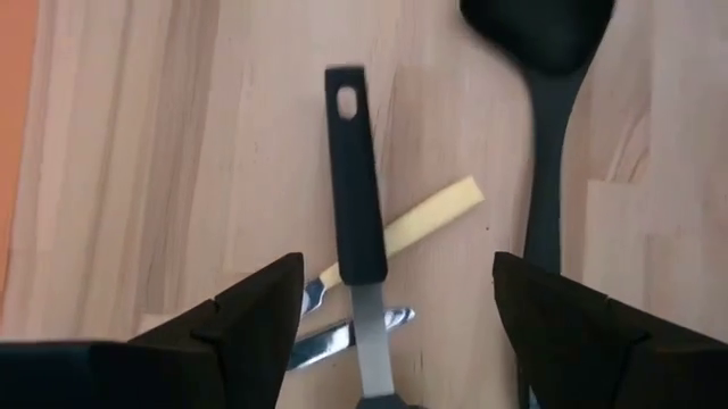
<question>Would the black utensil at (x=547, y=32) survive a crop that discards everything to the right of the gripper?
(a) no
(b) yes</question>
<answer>(a)</answer>
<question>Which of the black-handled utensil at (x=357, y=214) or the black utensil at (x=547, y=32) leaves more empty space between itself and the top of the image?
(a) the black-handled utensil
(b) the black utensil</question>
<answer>(a)</answer>
